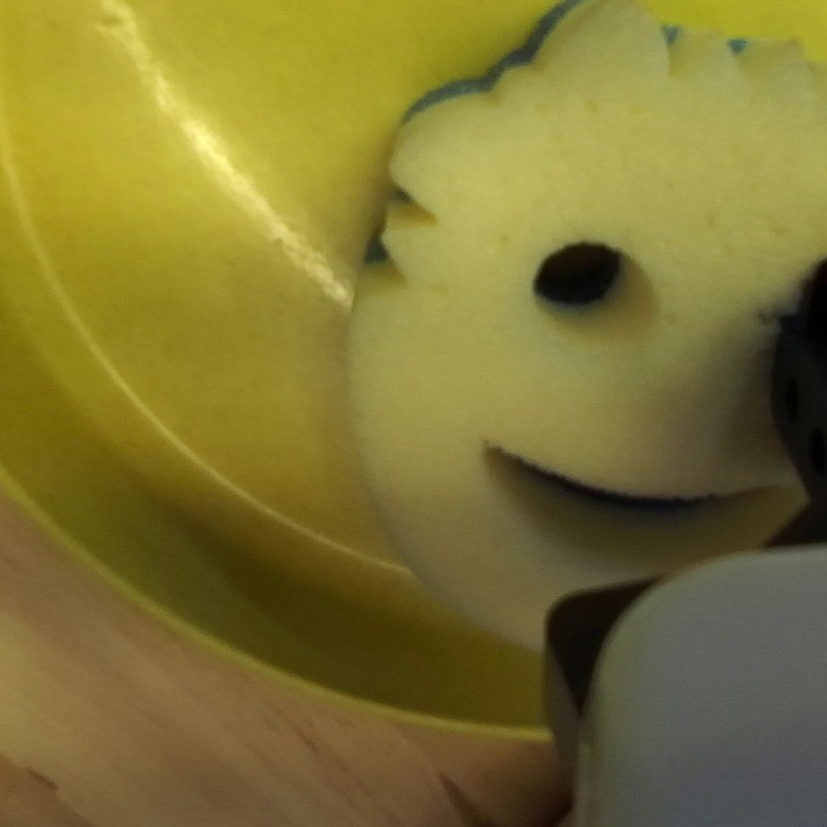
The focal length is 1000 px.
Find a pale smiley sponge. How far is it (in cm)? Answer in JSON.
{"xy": [637, 179], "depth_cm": 14.2}
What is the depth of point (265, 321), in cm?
18.5
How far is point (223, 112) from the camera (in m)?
0.172
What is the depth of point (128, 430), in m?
0.190
